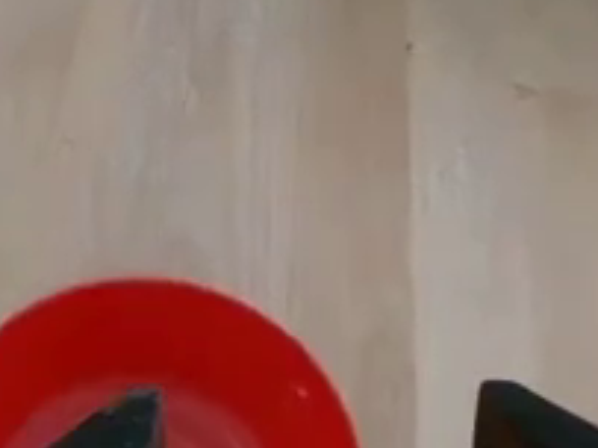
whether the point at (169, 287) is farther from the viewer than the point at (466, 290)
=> no
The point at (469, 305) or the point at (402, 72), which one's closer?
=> point at (469, 305)
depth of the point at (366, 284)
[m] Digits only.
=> 0.352
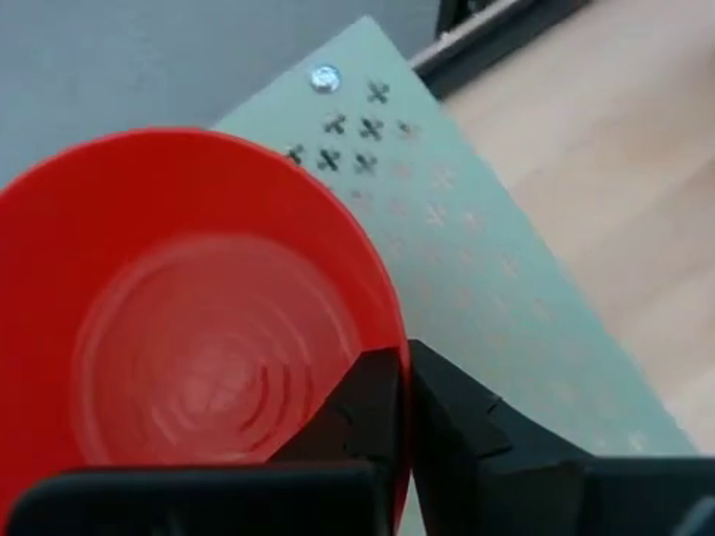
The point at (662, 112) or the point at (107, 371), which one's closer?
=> point at (107, 371)
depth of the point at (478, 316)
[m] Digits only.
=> 0.136
